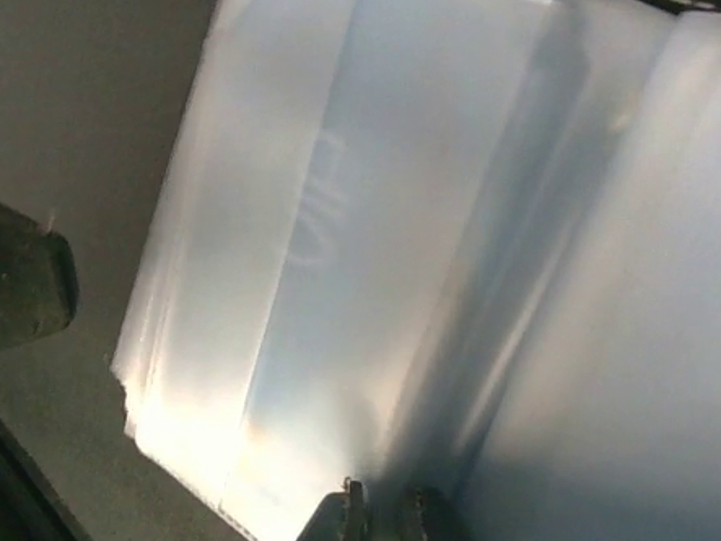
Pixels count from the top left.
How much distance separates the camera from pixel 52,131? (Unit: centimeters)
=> ~18 cm
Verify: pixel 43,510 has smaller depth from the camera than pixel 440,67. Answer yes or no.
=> no
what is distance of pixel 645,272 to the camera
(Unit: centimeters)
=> ~7 cm
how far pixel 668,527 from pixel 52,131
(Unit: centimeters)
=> ~17 cm
